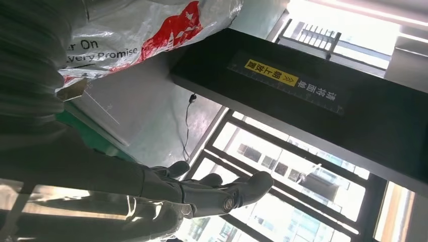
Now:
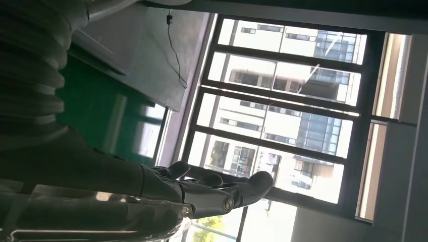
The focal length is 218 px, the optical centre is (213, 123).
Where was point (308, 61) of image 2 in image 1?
[311, 158]
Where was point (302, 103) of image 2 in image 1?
[297, 198]
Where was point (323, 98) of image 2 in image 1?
[319, 197]
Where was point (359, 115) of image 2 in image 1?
[359, 233]
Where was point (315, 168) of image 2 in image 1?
out of view
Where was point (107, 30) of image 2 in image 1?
[123, 101]
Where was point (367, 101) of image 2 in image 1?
[368, 221]
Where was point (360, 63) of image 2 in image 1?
[364, 177]
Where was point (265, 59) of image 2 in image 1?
[272, 143]
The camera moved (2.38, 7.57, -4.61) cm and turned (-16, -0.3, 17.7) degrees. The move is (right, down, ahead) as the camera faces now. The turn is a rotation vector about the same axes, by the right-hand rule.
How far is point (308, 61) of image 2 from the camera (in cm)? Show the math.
In image 1: (311, 158)
Lens distortion: small
Without the rotation = (311, 158) rotated by (16, 0.3, -17.7) degrees = (310, 65)
Parallax in y = 65 − 61 = 4 px, too small to triangulate
Depth ≈ 294.4 cm
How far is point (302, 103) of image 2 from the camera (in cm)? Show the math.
In image 1: (297, 198)
Lens distortion: small
Without the rotation = (297, 198) rotated by (16, 0.3, -17.7) degrees = (304, 108)
Parallax in y = 108 − 103 = 5 px, too small to triangulate
Depth ≈ 285.4 cm
